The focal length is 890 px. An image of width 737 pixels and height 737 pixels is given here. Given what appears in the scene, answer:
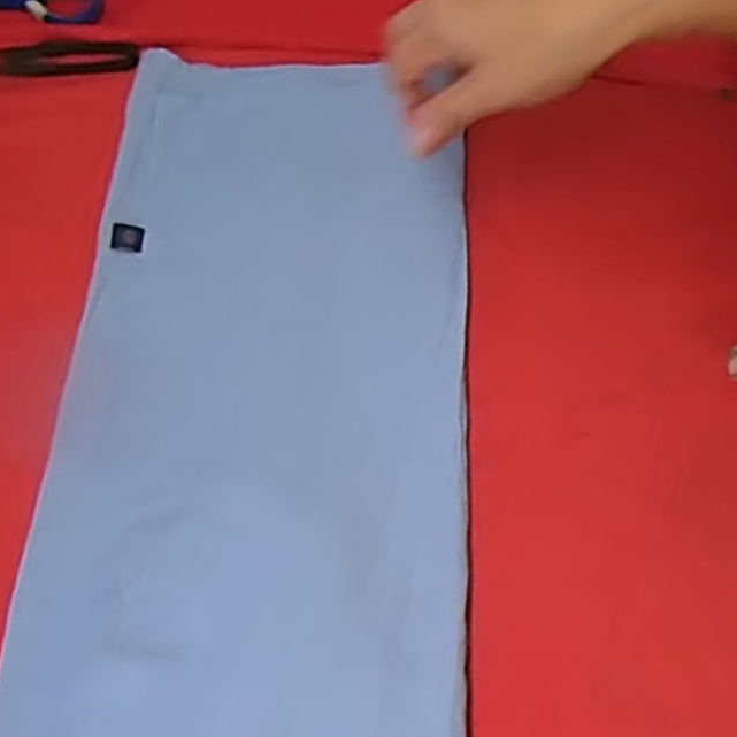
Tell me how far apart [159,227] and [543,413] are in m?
0.232

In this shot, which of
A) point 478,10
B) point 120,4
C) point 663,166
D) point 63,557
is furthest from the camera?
point 120,4

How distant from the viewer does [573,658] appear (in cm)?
40.1

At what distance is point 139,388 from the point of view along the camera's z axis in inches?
18.02

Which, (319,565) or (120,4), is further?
(120,4)

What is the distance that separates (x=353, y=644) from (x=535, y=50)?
0.266m

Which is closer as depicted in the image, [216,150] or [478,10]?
[478,10]

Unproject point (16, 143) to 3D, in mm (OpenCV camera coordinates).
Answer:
(-214, -137, 547)

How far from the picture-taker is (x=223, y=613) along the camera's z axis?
15.41 inches

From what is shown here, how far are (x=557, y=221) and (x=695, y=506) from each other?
0.548 feet

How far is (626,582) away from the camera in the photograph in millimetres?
411

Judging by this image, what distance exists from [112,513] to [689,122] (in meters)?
0.381

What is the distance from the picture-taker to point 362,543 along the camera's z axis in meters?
0.405

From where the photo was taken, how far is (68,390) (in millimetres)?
469

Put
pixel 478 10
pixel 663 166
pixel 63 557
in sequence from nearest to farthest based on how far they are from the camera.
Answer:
pixel 478 10 → pixel 63 557 → pixel 663 166

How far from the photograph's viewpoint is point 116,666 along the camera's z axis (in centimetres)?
38.8

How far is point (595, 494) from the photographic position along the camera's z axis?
424 millimetres

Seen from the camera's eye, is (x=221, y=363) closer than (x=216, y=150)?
Yes

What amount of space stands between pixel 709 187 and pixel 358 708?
327 mm

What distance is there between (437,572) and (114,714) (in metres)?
0.149

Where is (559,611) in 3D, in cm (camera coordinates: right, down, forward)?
(8.8, 11.2, 41.1)

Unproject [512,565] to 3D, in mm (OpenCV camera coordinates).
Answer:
(68, 93, 420)

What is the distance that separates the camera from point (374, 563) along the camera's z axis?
1.315ft
